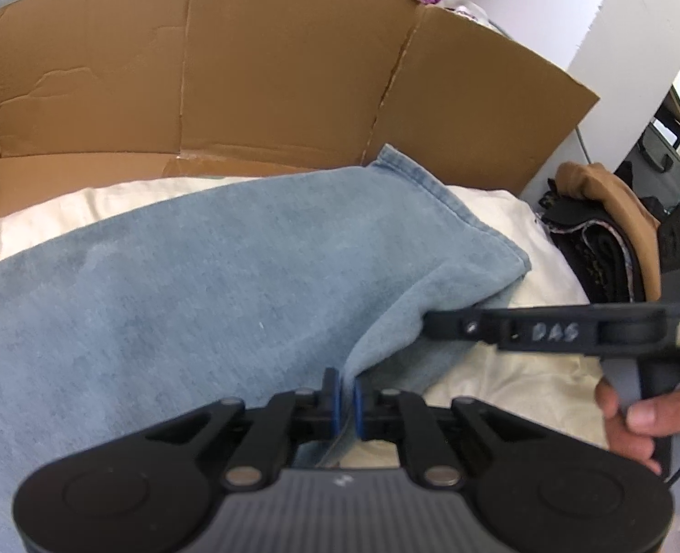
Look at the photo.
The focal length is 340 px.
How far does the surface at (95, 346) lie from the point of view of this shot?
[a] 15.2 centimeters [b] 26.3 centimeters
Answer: [a] 15.2 centimeters
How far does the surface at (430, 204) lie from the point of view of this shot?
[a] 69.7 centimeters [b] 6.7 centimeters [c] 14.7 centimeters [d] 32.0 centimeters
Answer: [d] 32.0 centimeters
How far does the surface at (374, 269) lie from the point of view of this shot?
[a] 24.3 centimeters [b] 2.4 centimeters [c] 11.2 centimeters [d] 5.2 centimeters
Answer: [a] 24.3 centimeters
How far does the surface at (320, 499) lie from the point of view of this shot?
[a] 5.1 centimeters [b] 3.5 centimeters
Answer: [a] 5.1 centimeters
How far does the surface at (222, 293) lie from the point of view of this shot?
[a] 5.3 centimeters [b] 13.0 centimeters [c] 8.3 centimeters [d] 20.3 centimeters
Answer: [d] 20.3 centimeters
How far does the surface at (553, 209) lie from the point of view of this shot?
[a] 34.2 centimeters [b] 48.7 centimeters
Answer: [a] 34.2 centimeters
